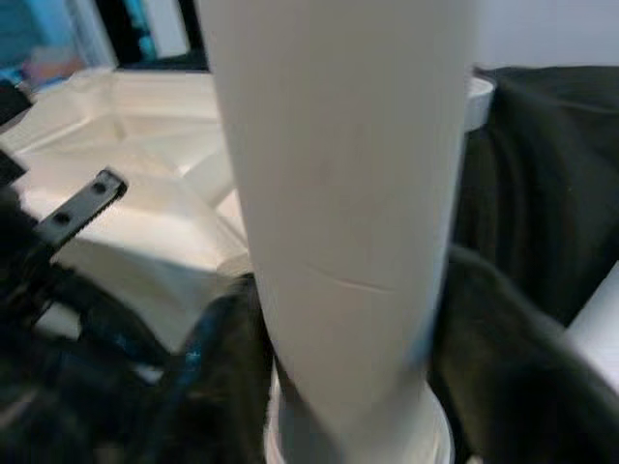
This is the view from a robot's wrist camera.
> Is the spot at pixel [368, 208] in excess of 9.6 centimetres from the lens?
No
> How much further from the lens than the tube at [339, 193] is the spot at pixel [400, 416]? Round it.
~2 centimetres
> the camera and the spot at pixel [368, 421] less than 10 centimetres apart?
Yes
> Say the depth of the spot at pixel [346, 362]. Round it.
~7 centimetres
